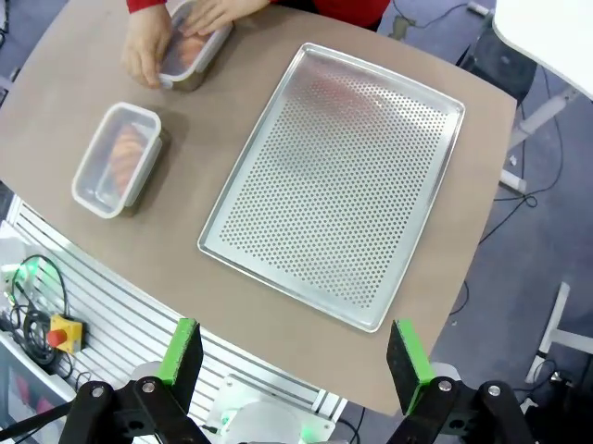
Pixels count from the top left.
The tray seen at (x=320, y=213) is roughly 30.9 cm across.
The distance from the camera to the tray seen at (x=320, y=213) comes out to 51.0 cm.
